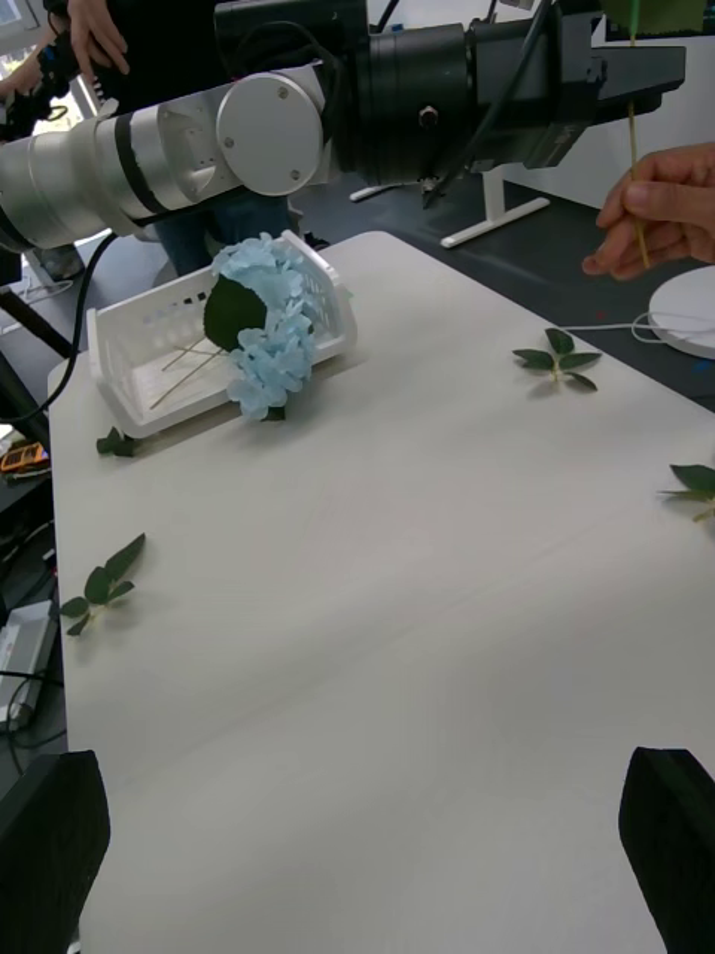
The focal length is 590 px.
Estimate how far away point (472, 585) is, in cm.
54.5
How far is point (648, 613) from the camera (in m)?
0.484
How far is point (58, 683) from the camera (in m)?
1.489
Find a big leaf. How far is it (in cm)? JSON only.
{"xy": [230, 309], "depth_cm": 76.0}
